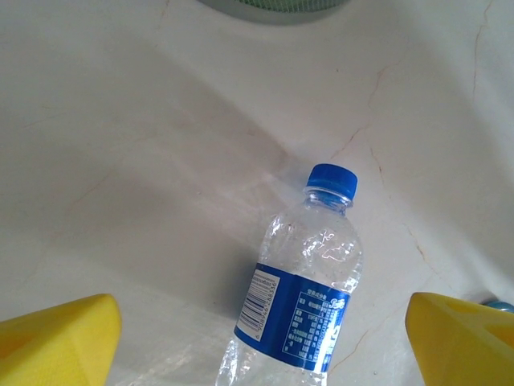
### Working up from the photo's lower edge, would the blue cap @ (331, 177) be met later than the bottle @ (309, 265)?
Yes.

### Are both of these false from the camera's view: 'the blue cap @ (331, 177) is left of the gripper' and 'the gripper is right of the blue cap @ (331, 177)'?
Yes.

